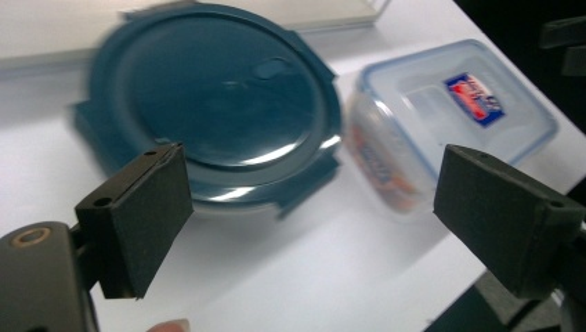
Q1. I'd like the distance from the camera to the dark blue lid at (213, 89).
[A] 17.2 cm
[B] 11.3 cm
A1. A

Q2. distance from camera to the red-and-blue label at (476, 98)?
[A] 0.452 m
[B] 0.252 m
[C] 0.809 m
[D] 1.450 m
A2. B

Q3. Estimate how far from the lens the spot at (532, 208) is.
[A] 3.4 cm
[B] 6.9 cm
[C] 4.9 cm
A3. B

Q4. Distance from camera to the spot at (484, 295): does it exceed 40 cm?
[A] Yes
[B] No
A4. B

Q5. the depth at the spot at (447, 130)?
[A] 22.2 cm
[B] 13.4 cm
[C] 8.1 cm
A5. A

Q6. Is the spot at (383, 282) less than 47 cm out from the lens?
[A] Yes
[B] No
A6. A

